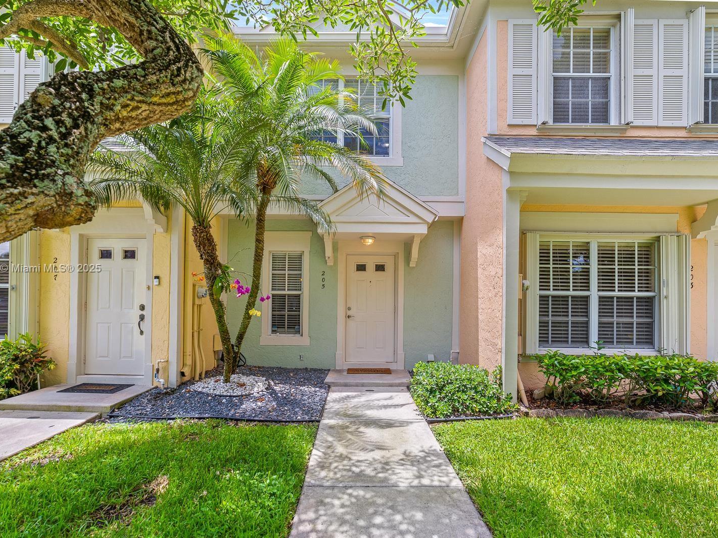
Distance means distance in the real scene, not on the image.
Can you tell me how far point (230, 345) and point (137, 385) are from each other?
70.6 inches

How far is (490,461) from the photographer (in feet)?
11.9

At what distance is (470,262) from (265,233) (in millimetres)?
3817

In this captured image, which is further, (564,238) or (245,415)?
(564,238)

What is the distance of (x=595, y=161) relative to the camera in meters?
4.90

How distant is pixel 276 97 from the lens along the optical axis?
491cm

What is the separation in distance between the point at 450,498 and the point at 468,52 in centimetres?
711

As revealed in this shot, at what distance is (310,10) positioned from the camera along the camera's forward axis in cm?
437

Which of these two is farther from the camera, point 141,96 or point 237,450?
point 237,450

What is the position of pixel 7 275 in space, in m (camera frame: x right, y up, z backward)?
(-5.81, -0.11, -5.74)

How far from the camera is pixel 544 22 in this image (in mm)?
3847

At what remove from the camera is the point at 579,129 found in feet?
19.5

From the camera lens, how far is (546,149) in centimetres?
523

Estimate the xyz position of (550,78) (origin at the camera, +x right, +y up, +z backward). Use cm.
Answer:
(303, 303, -591)

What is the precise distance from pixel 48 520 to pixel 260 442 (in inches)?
69.2

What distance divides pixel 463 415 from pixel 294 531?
2.96 metres

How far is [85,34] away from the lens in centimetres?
427

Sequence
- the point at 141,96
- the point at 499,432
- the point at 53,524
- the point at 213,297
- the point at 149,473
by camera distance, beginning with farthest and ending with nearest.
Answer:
the point at 213,297
the point at 499,432
the point at 149,473
the point at 53,524
the point at 141,96

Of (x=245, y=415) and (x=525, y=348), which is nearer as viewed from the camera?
(x=245, y=415)

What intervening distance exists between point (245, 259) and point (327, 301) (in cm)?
184

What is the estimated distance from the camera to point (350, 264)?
7277 millimetres

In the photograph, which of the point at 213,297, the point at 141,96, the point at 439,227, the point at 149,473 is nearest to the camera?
the point at 141,96

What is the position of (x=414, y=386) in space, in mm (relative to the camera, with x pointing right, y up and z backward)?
(834, -1807, -5620)
